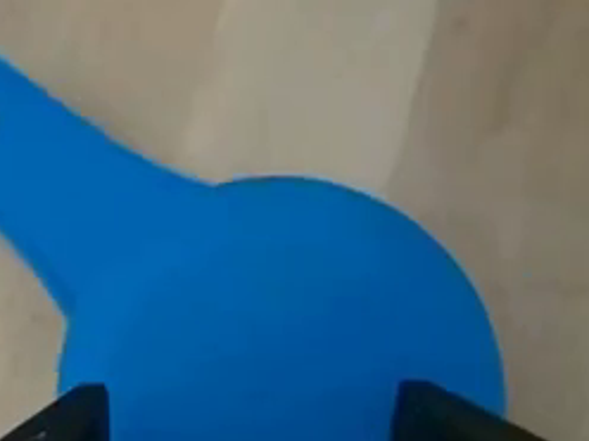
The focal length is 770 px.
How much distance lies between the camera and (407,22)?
0.17m

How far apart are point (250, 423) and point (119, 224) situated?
67mm

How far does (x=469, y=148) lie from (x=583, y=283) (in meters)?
0.03

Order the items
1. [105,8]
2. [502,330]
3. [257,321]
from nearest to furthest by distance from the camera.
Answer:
[257,321], [502,330], [105,8]

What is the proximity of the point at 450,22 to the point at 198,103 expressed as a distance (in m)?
0.06

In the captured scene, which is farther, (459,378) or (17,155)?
(17,155)

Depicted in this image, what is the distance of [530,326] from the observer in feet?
0.51

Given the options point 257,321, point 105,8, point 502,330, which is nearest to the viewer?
point 257,321

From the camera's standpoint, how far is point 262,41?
0.17 m

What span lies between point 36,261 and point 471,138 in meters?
0.09

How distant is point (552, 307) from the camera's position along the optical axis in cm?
15.5

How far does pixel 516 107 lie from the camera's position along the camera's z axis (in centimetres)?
16.4

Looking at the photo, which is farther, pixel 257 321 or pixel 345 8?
pixel 345 8

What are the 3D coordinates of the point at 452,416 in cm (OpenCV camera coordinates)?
(1.8, 2.3, 9.3)

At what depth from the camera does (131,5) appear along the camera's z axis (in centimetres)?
17.7

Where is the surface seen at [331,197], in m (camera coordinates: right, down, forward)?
(0.005, -0.003, 0.123)

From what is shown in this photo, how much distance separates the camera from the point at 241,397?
0.359 ft

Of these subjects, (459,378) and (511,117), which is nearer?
(459,378)

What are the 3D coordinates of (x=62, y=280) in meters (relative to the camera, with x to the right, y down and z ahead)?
(-0.050, 0.013, 0.160)

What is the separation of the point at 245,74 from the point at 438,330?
7.8cm

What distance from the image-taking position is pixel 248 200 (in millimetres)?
119

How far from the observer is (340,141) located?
0.17 meters

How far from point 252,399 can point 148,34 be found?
98mm
